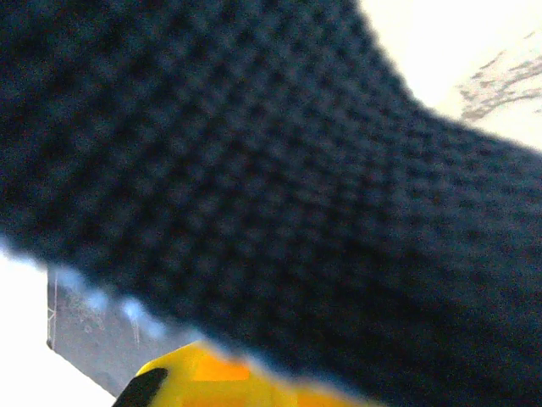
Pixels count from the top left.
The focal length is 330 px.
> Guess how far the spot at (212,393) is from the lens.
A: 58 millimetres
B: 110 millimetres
A: 58 millimetres
